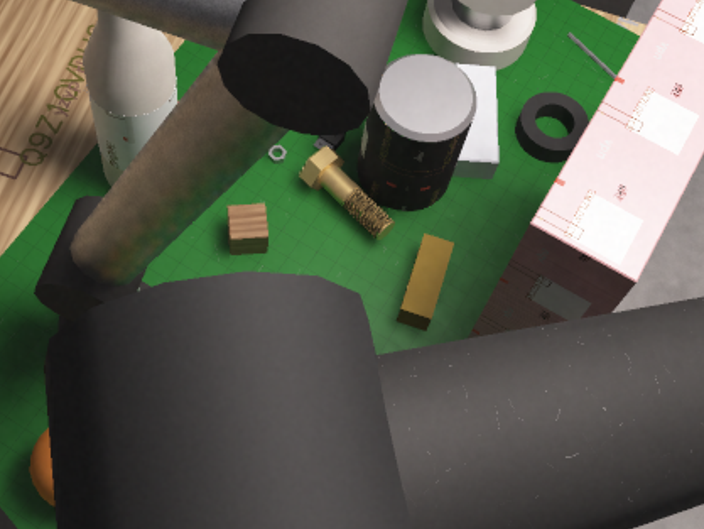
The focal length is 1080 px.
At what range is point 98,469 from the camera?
0.274 metres

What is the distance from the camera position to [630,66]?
1.864 feet

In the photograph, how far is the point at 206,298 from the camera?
0.928 feet

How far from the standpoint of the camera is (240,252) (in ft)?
2.648

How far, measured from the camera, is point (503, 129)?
2.900ft

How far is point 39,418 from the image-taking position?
0.742 meters

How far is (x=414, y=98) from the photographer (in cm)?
75.5

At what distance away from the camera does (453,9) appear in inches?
34.89

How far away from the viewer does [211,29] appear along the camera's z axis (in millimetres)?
390
